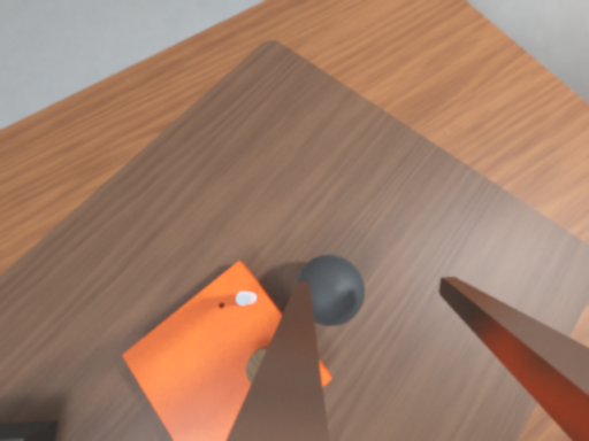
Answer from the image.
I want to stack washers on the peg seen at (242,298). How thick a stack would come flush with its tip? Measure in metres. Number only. 0.035
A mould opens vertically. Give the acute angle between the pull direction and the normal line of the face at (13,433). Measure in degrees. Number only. 90
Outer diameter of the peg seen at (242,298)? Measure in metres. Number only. 0.009
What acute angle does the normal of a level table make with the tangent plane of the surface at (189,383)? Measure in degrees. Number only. 90
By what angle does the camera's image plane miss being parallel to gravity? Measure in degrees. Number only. 74
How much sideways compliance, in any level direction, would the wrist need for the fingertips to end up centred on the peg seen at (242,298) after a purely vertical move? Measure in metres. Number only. 0.076
